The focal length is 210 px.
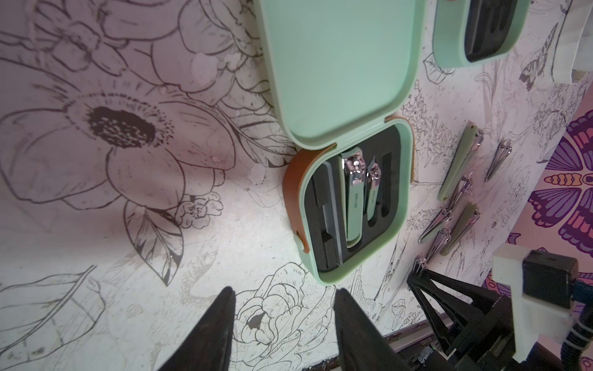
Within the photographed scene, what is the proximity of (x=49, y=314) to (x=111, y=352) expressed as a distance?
0.039 m

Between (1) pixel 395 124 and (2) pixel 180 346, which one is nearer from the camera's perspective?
(2) pixel 180 346

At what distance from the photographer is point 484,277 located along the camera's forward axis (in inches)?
20.40

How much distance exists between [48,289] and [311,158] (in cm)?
13.8

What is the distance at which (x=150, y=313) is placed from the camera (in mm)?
120

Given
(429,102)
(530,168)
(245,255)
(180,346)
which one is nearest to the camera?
(180,346)

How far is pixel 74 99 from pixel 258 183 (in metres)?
0.086

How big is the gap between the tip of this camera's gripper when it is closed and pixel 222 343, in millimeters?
30

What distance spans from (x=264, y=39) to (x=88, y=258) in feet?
0.405

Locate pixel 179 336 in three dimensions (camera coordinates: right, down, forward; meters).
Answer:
(-0.069, 0.093, 0.134)

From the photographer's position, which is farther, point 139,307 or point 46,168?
point 139,307

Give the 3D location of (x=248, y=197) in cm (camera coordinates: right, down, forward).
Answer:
(-2.3, 0.9, 12.8)

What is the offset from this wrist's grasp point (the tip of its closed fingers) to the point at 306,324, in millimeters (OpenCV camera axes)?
(20, 77, 105)

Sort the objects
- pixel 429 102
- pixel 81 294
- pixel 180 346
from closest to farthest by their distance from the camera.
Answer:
pixel 180 346
pixel 81 294
pixel 429 102

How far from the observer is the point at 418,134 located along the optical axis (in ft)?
0.625

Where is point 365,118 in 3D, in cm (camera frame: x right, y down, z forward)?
(5.2, -3.9, 13.6)

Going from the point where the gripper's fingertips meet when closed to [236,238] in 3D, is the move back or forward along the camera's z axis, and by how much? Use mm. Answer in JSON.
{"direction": "forward", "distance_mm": 37}

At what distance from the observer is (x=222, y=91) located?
4.05 inches

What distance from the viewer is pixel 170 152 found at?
100 mm

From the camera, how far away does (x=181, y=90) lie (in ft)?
0.310

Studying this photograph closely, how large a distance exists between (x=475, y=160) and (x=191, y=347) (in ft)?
1.175

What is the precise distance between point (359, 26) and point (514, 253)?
239mm

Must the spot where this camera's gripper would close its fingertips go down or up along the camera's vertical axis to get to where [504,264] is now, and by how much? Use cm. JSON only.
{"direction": "down", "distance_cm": 2.0}

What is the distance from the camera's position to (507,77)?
0.803 feet

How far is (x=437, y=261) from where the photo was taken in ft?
1.052

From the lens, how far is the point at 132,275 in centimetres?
10.9

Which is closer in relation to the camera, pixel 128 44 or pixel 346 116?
pixel 128 44
